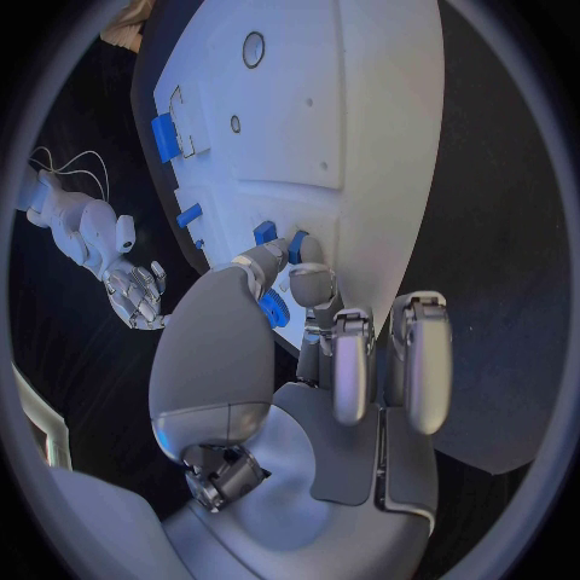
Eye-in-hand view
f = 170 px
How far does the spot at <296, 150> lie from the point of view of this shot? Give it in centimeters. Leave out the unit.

9.2

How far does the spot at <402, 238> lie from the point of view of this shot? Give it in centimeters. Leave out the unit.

8.6

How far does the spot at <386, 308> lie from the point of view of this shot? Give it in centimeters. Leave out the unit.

12.2

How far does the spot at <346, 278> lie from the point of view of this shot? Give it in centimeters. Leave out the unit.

13.3

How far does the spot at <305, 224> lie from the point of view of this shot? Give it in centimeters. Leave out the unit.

12.3

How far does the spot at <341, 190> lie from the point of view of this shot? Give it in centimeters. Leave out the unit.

9.6

